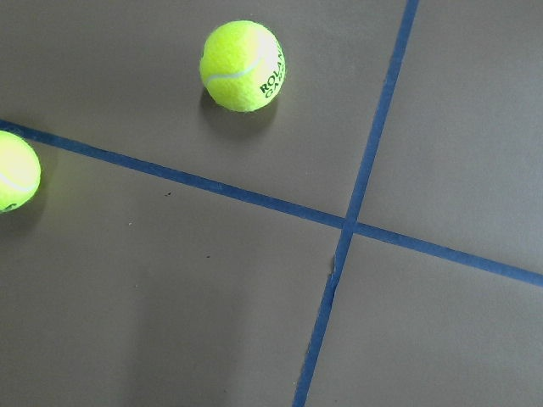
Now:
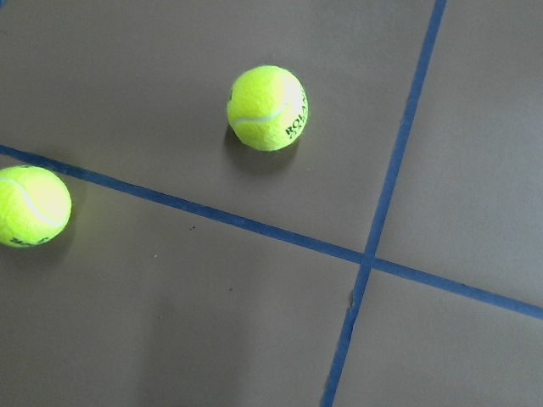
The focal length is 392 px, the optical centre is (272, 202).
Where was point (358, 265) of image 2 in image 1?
[339, 230]
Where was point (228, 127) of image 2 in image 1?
[203, 88]
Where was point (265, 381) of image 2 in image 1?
[246, 350]
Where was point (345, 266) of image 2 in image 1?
[326, 232]
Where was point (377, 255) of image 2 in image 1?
[359, 220]
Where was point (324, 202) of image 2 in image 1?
[304, 166]
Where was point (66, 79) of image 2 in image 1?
[34, 41]
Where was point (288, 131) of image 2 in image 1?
[263, 89]
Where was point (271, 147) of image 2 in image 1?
[247, 107]
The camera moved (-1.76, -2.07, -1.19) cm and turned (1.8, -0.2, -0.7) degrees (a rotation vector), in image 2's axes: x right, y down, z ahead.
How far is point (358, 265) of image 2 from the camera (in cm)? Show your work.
In image 1: (339, 230)
Lens distortion: small
With the camera's turn undone = (339, 230) rotated by (-1.8, 0.2, 0.7) degrees = (340, 243)
Disparity in y = 243 − 265 = -22 px
Pixels from centre = 243 − 202 = 41 px
Depth = (focal length × move down − pixels from centre × move ahead) / disparity = (392 × (-2.07) − 41 × (-1.19)) / (-22) = (-811.44 − (-48.79)) / (-22) = -762.65 / (-22) = 34.7 cm
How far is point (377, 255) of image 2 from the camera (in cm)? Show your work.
In image 1: (359, 220)
Lens distortion: small
With the camera's turn undone = (359, 220) rotated by (-1.8, 0.2, 0.7) degrees = (360, 233)
Disparity in y = 233 − 255 = -22 px
Pixels from centre = 233 − 202 = 31 px
Depth = (focal length × move down − pixels from centre × move ahead) / disparity = (392 × (-2.07) − 31 × (-1.19)) / (-22) = (-811.44 − (-36.89)) / (-22) = -774.55 / (-22) = 35.2 cm
